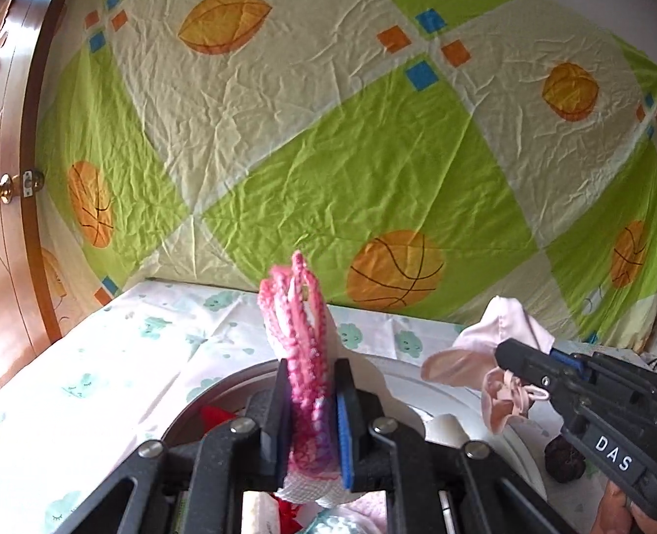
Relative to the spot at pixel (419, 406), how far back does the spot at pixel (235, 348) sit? It's 3.7 in deeper.
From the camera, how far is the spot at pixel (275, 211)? Depth: 16.5 in.
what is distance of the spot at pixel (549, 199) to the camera Close to 15.0 in.
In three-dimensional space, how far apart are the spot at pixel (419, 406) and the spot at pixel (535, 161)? Looks like 15.5 in.
